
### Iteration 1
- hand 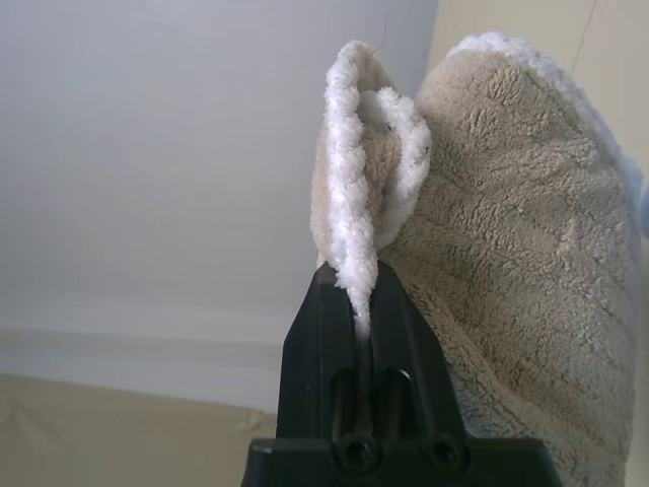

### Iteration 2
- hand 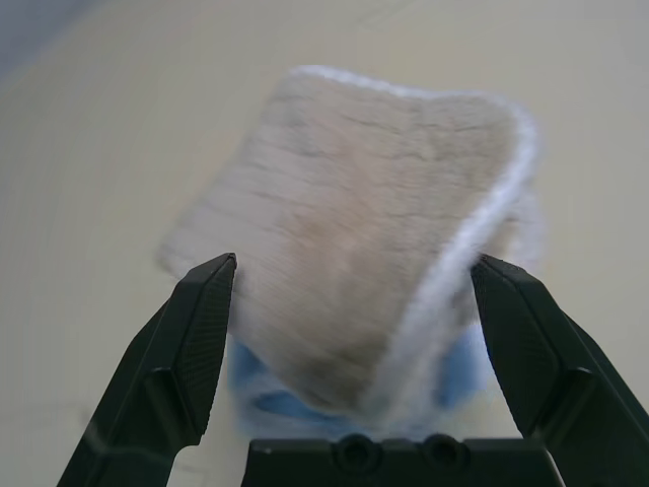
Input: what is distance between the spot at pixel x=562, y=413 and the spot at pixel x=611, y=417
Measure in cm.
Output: About 1.2 centimetres
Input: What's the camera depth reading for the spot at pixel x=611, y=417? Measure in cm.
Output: About 6.9 centimetres
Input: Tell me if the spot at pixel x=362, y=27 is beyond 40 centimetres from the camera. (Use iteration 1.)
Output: Yes
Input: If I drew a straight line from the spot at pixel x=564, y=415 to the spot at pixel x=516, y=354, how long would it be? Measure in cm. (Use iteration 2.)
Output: About 1.8 centimetres
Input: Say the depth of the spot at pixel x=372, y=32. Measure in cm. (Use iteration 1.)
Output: About 61.9 centimetres
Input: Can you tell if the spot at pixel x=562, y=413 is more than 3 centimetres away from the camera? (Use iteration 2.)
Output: Yes
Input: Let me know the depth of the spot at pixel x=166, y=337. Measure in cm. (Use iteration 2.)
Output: About 8.6 centimetres
